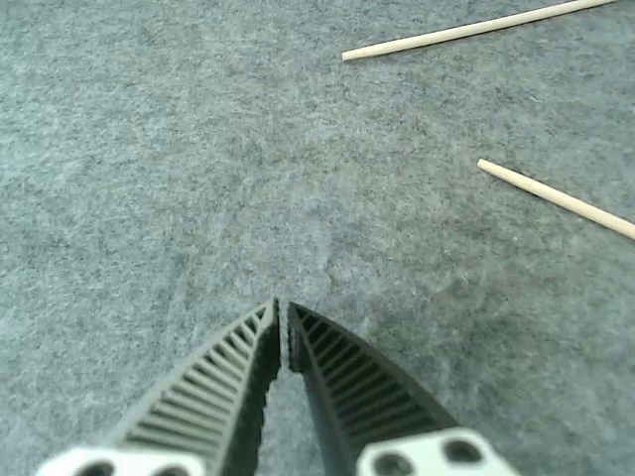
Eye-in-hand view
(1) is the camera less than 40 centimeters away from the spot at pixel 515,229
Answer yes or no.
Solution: Yes.
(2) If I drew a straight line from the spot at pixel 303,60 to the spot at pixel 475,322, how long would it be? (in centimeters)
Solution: Looks like 17.1 centimeters.
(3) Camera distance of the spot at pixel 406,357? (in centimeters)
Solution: It's 17.5 centimeters away.
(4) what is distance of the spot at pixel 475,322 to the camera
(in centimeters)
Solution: I'd say 18.2 centimeters.
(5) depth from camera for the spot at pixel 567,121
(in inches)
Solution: That's 9.3 inches.
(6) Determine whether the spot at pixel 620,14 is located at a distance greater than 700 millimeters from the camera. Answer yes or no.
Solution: No.
